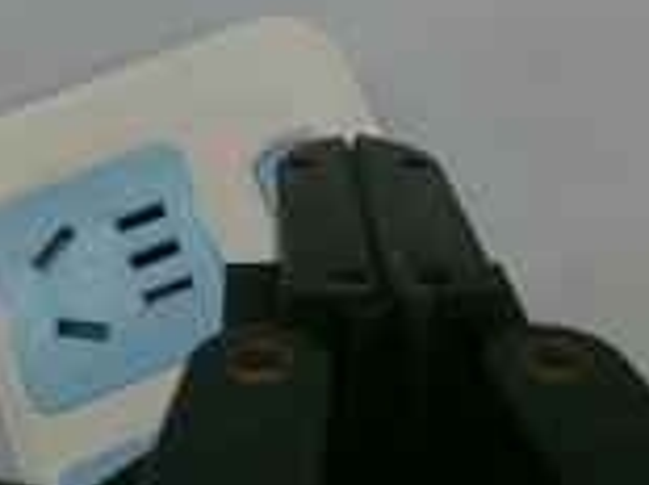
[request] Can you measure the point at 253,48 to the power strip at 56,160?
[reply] Straight line: 0.037 m.
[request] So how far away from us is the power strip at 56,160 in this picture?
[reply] I'd estimate 0.144 m.
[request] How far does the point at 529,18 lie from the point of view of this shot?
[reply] Around 0.185 m.
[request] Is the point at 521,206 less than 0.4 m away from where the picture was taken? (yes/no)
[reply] yes
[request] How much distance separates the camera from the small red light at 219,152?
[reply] The depth is 0.145 m.
